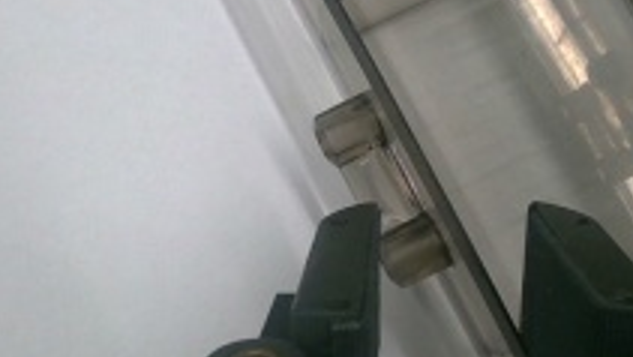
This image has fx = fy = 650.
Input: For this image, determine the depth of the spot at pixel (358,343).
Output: 67 mm
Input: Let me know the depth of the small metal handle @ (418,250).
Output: 95 mm
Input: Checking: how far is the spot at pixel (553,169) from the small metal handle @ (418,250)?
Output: 54 mm
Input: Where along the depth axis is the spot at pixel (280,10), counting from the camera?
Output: 144 mm
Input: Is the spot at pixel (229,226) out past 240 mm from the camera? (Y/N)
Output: N
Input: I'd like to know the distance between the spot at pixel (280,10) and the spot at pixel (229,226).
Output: 48 mm
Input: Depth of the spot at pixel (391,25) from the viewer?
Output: 143 mm
